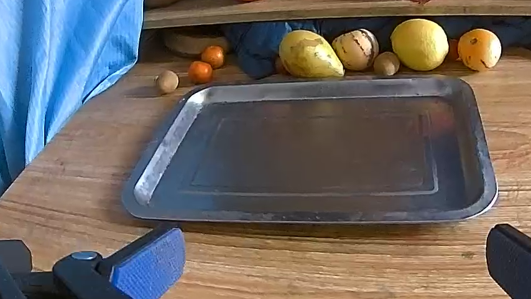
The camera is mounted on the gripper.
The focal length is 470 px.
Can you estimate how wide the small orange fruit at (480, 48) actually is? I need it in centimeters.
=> 4.7 cm or so.
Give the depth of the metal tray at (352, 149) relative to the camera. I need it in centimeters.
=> 40.9 cm from the camera.
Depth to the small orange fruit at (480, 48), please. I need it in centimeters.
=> The camera is 46.3 cm from the small orange fruit at (480, 48).
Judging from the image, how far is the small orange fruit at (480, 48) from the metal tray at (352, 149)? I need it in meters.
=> ~0.176 m
